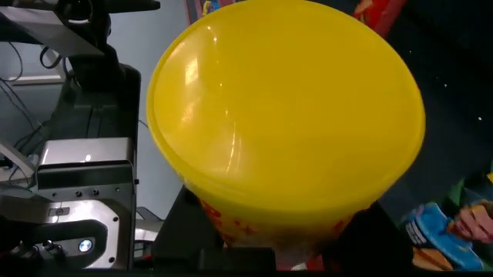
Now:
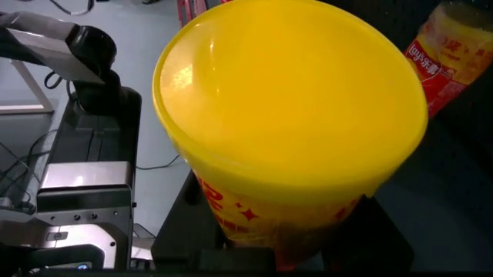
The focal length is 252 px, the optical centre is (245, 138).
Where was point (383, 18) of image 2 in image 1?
out of view
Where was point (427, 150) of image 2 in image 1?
[403, 54]
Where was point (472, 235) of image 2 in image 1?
[433, 104]
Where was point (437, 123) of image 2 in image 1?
[411, 29]
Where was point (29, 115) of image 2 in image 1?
[45, 85]
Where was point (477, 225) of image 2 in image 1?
[439, 100]
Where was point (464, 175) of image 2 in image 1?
[431, 65]
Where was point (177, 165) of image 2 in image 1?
hidden
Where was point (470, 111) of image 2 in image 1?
[437, 12]
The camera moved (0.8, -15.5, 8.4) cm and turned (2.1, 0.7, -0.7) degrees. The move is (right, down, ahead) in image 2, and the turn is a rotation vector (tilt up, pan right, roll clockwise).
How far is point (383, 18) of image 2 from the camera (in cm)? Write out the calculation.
In image 1: out of view, so can't triangulate
Depth ≈ 46.9 cm
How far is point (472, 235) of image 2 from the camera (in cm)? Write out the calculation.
In image 1: (433, 104)
Lens distortion: small
Without the rotation = (433, 104) rotated by (-2.1, -0.7, 0.7) degrees = (428, 116)
Parallax in y = 116 − 235 = -119 px
Pixels from centre = 116 − 138 = -22 px
Depth = (focal length × move down − pixels from centre × move ahead) / parallax = (252 × (-15.5) − (-22) × 8.4) / (-119) = (-3906 − (-184.8)) / (-119) = -3721.2 / (-119) = 31.3 cm
